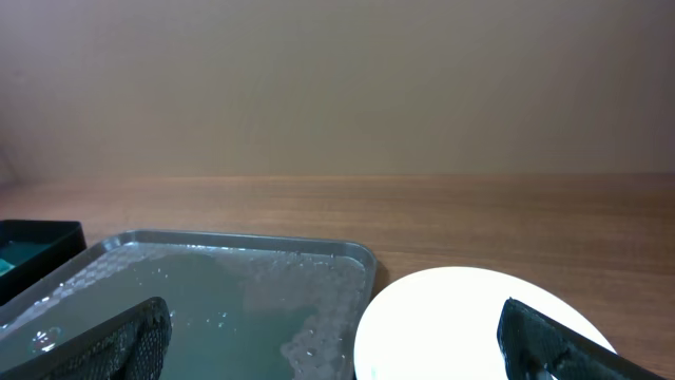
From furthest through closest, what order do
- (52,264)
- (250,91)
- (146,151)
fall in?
(146,151)
(250,91)
(52,264)

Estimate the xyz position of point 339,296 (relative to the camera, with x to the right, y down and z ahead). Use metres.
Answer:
(0.005, 0.112, 0.358)

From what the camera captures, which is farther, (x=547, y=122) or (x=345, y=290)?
(x=547, y=122)

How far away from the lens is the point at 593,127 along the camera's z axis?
523mm

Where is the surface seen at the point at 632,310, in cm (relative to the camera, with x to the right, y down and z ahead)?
(26.9, 11.0, 30.6)

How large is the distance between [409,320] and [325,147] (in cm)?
38.7

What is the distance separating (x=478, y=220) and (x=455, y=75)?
22.8 centimetres

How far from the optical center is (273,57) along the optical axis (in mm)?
575

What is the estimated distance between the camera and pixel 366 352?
0.27 m

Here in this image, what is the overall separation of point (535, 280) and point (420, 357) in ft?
0.53

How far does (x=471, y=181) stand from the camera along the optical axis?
575 mm

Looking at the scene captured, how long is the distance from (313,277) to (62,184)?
2.356ft

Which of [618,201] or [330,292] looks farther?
[618,201]

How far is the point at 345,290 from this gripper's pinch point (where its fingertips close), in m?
0.28

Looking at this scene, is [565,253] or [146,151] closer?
[565,253]

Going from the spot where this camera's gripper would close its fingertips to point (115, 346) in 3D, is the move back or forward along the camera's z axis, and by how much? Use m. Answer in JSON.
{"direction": "back", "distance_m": 0.023}

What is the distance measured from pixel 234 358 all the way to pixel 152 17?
0.58 meters

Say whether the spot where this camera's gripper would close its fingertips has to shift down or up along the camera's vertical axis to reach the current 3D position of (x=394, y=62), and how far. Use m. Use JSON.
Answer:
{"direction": "up", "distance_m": 0.234}

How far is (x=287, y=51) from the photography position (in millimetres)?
566

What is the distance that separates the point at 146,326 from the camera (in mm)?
83

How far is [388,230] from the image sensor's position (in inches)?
18.25

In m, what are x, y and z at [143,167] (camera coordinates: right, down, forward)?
(-0.417, -0.047, 0.746)

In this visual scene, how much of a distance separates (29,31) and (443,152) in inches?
32.01

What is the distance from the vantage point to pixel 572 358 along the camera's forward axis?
6.7cm

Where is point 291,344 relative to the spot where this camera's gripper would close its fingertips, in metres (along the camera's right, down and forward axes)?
(-0.039, 0.106, 0.214)

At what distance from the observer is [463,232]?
17.36 inches

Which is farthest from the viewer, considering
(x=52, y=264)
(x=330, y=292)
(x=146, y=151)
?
(x=146, y=151)
